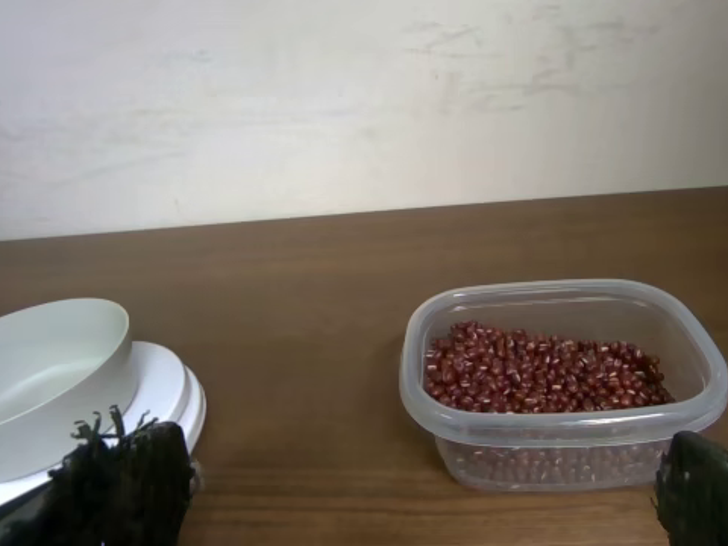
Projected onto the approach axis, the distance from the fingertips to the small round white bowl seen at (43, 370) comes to 8 in.
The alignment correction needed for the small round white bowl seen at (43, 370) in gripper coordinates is 10 in left and 5 in down.
